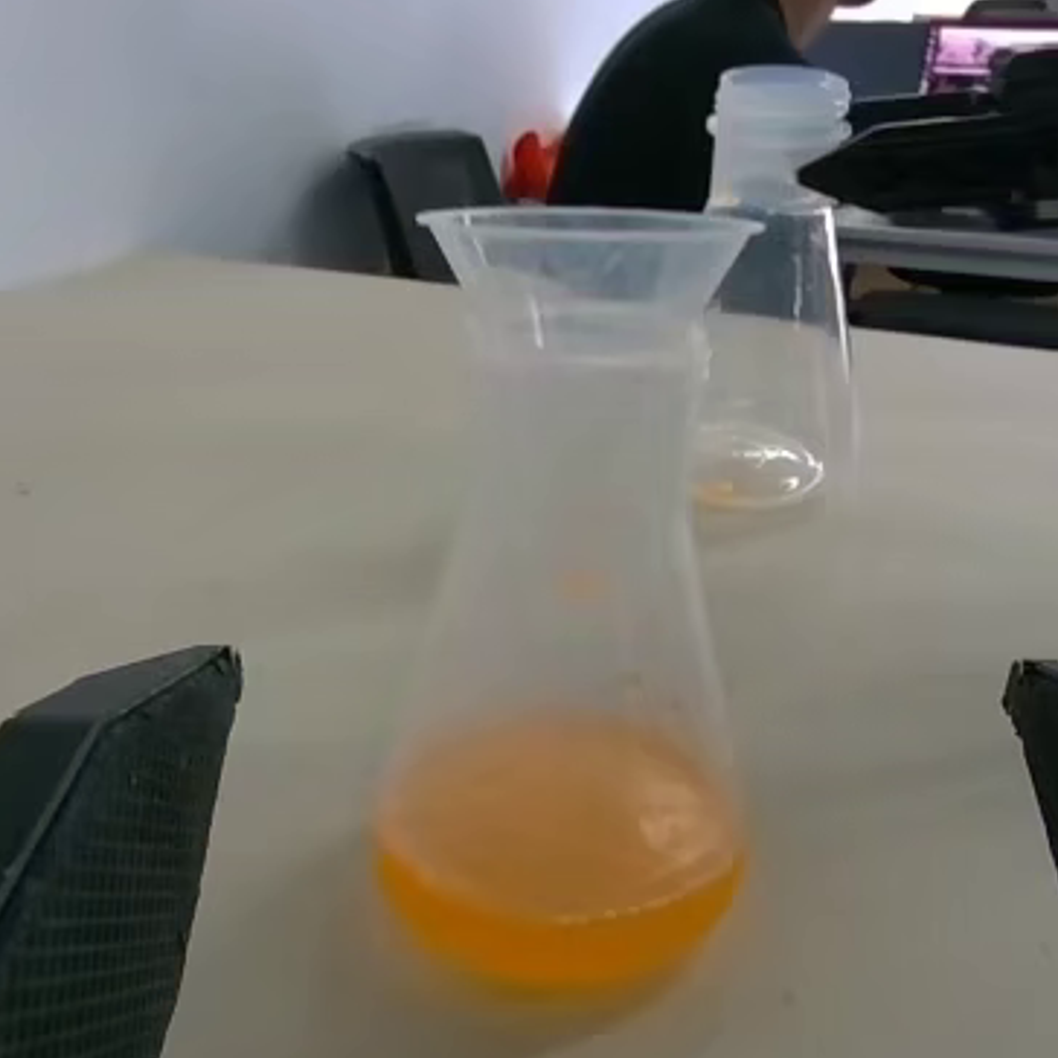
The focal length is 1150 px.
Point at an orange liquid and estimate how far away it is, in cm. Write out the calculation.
Pixel: (568, 893)
Endpoints: (379, 851), (742, 851)
Span in the image = 742 - 379 = 363 px
Actual span: about 8.2 cm
Distance = focal length * actual span / span in the image = 1150 * 8.2 / 363 = 26.0 cm
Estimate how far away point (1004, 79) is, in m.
0.37
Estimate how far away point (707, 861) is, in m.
0.25
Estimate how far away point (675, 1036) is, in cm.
23.6
